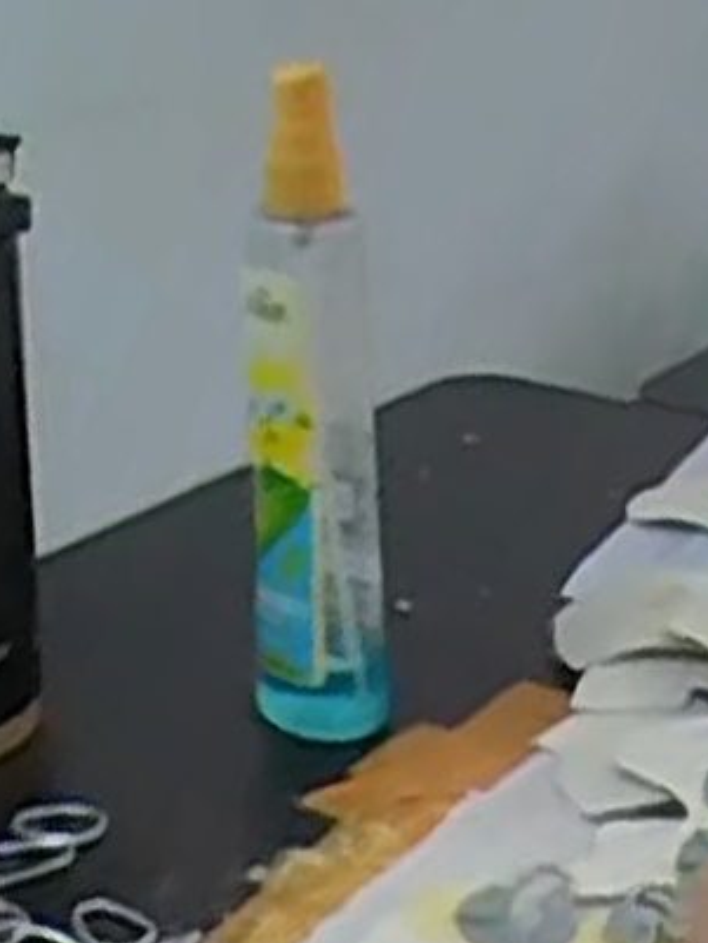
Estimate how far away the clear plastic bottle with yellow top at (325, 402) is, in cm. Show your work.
Edges: (299, 60), (326, 745)
Actual span: about 21.8 cm
Span in the image = sqrt((326 - 299)^2 + (745 - 60)^2) = 686 px
Focal length: about 1880 px
Depth = focal length * actual span / span in the image = 1880 * 21.8 / 686 = 59.7 cm
